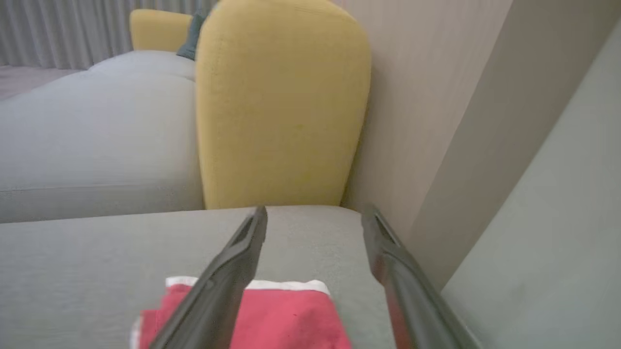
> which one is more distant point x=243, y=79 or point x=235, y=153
point x=235, y=153
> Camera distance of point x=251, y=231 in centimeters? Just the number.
9.1
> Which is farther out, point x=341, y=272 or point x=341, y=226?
point x=341, y=226
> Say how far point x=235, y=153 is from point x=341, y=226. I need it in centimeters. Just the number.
22.2
